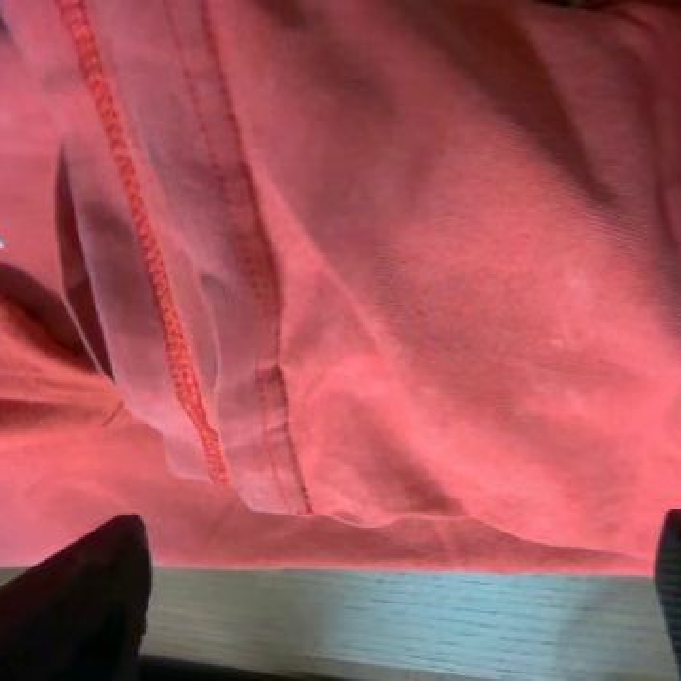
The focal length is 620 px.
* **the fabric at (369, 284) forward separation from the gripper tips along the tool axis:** 0.06 metres
